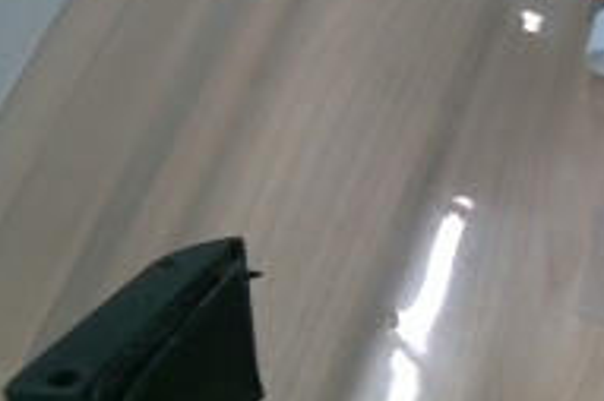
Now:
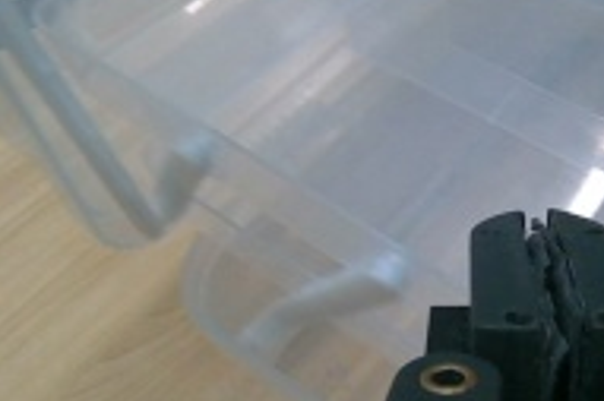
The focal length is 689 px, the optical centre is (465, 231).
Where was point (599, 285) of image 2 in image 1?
on the gripper
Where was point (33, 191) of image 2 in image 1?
out of view
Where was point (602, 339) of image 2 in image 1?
on the gripper
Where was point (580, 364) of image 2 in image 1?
on the gripper
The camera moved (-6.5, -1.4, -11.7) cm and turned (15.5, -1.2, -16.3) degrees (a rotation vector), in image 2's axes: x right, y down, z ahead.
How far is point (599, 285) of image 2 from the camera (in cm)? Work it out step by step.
Match in image 1: it moves with the camera, so can't triangulate
Estimated depth ≈ 8.9 cm
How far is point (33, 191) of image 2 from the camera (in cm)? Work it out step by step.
Match in image 1: out of view, so can't triangulate
Estimated depth ≈ 39.1 cm
